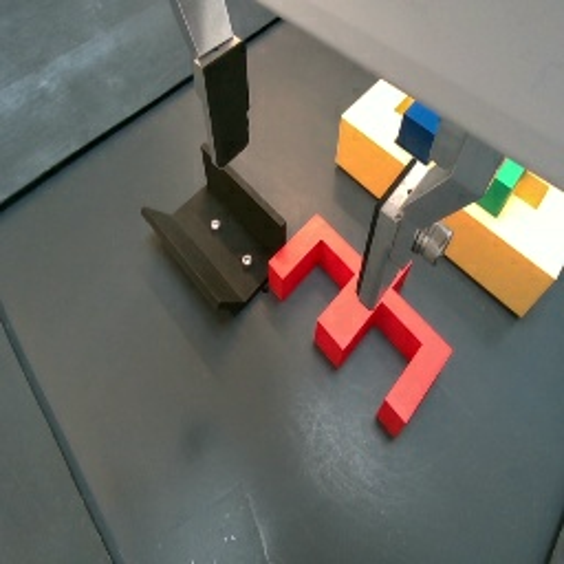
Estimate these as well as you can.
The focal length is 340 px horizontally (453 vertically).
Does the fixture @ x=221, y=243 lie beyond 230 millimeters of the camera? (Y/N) Y
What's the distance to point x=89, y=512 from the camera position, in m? 0.264 meters
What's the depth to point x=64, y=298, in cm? 34.3 centimeters
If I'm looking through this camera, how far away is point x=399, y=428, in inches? 10.6 inches
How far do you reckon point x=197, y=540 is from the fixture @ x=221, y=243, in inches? 8.1 inches
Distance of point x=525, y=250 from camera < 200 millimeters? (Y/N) N
